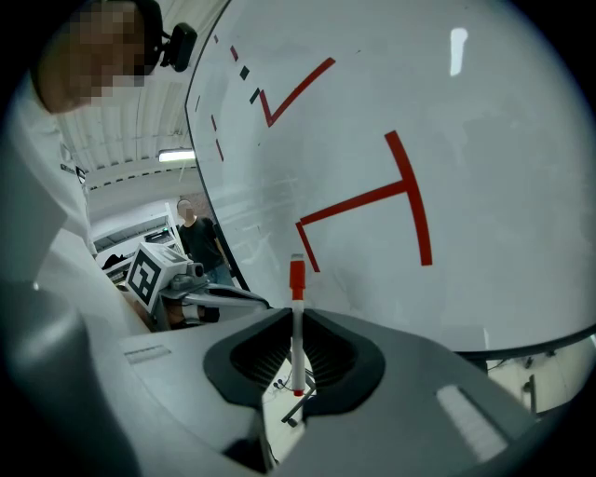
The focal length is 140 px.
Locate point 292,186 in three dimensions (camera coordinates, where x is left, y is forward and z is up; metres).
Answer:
(0.008, 0.179, 0.068)

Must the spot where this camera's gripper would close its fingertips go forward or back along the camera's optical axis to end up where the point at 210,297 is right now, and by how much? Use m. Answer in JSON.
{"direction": "forward", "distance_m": 0.042}

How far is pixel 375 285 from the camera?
150 mm

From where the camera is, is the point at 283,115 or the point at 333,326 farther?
the point at 283,115

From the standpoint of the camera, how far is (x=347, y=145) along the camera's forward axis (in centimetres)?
11.6

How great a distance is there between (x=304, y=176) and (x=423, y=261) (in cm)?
15.8

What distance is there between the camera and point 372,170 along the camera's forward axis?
0.365ft

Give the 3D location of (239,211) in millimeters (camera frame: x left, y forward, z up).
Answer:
(137, 306, 60)

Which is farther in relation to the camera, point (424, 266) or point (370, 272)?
point (370, 272)

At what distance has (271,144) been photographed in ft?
0.57

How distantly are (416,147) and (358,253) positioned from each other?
11.9 centimetres

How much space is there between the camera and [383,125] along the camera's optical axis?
8.9 cm

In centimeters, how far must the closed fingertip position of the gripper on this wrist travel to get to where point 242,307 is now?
8.3

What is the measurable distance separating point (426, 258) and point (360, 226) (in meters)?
0.07

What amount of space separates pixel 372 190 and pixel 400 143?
48 millimetres

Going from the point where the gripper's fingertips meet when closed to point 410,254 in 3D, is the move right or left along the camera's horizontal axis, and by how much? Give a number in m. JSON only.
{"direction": "right", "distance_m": 0.114}

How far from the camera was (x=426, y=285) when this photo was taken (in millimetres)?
110

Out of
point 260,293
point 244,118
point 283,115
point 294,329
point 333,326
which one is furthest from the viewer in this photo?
point 260,293

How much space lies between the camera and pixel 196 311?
13.4cm

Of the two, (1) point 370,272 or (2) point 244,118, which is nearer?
(1) point 370,272

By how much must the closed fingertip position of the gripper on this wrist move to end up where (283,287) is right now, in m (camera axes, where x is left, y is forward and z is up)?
(0.027, 0.193, -0.057)

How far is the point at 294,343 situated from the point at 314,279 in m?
0.12

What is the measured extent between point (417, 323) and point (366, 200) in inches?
6.36

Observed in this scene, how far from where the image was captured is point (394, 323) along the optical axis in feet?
0.48

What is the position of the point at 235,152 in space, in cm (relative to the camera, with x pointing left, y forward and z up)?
(12.6, 23.8, 16.9)

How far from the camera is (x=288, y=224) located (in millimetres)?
214

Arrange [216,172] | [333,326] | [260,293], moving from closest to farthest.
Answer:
1. [333,326]
2. [216,172]
3. [260,293]
